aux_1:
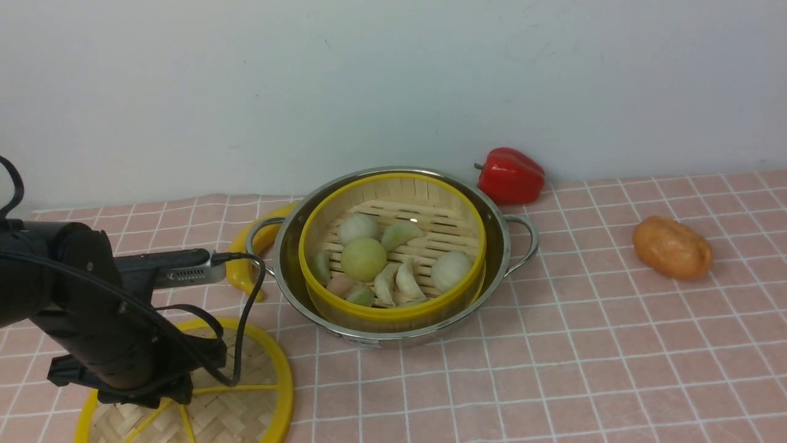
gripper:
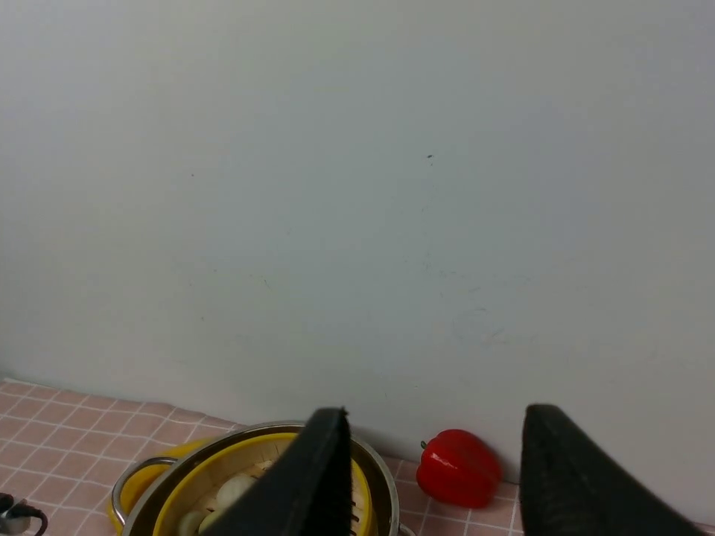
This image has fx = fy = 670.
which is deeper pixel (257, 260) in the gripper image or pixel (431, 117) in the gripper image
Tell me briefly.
Pixel (257, 260) in the gripper image is more distant.
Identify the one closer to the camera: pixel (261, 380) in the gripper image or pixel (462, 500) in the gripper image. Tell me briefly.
I'd say pixel (462, 500) in the gripper image.
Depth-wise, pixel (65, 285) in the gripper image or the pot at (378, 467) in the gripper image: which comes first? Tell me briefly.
The pot at (378, 467) in the gripper image, I think.
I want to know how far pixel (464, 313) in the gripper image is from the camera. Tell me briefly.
I'd say 68.7 cm.
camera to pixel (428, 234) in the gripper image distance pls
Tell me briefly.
The depth is 65.3 cm.
